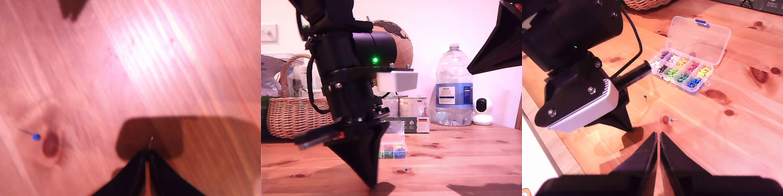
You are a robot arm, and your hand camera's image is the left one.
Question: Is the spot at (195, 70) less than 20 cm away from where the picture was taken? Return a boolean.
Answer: True

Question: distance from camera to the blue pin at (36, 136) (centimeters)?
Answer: 14.3 cm

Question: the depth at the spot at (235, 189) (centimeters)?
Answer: 12.6 cm

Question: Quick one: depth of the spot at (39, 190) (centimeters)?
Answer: 14.6 cm

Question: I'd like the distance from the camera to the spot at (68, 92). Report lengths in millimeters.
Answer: 141 mm

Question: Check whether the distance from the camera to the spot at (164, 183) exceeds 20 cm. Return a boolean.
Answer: False

